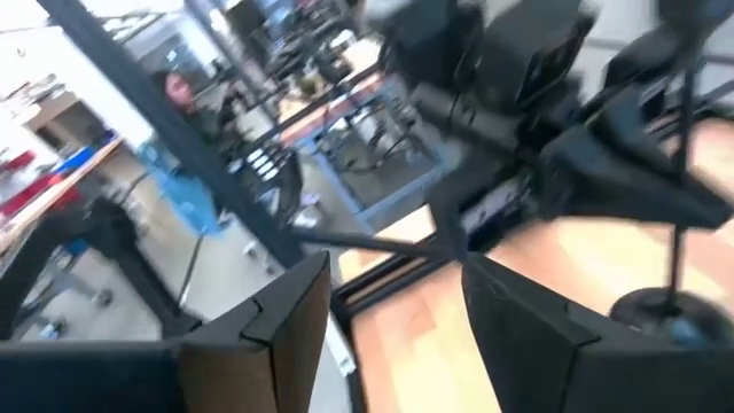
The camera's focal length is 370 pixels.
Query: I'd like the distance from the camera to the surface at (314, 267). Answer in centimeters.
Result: Around 9.3cm.
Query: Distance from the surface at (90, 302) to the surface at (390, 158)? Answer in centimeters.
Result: ~345.4cm
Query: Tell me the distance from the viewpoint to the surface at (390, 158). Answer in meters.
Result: Roughly 2.376m.
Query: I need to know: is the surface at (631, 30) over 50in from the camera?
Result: yes
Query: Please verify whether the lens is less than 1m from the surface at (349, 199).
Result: no
